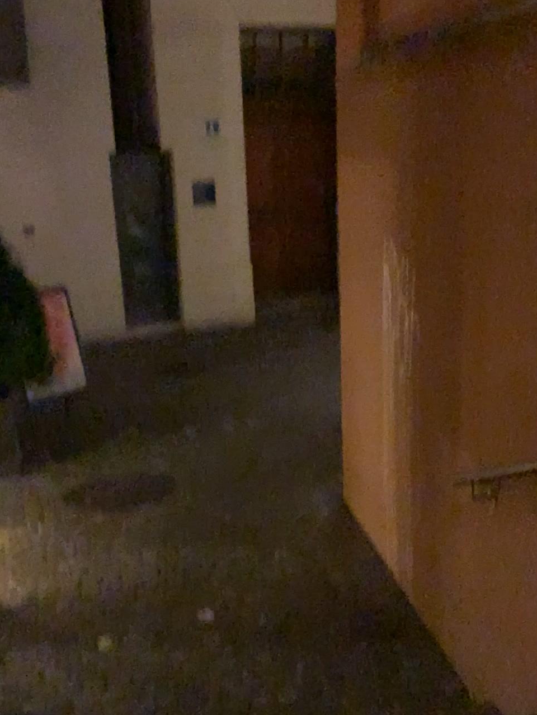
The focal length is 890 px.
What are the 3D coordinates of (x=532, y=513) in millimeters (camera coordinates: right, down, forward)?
(807, 477, 2717)

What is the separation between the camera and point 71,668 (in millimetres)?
3789

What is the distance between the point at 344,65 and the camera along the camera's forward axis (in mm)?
4382

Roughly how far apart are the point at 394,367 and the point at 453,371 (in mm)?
625

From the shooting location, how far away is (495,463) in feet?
9.75

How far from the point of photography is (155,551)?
4.88m

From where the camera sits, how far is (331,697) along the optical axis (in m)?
3.43

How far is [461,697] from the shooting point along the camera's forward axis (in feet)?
10.8

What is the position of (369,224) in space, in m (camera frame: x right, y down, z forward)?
(0.47, -0.62, 4.19)

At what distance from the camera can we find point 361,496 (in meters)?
4.74

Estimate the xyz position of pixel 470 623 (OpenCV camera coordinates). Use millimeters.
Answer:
(746, 982, 3299)

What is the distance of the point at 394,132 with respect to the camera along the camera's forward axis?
3755 mm

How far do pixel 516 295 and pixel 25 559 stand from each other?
3.18m

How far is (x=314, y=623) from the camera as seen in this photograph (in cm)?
409

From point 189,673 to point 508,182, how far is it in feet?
7.69
